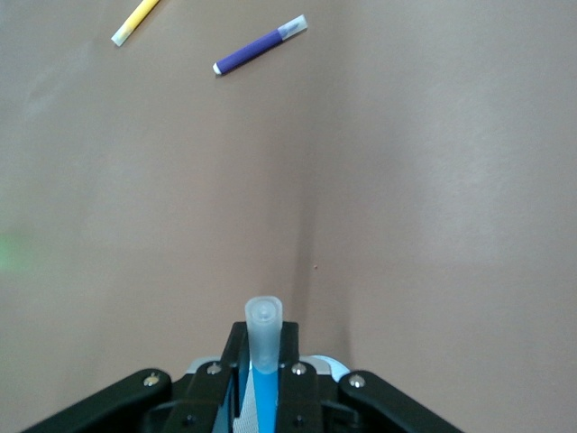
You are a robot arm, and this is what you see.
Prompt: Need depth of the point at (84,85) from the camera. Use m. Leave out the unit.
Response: 0.556

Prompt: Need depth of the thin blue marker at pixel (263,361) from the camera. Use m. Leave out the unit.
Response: 0.148

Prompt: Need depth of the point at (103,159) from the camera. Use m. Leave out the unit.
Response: 0.487

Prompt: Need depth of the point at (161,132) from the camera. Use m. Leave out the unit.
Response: 0.464

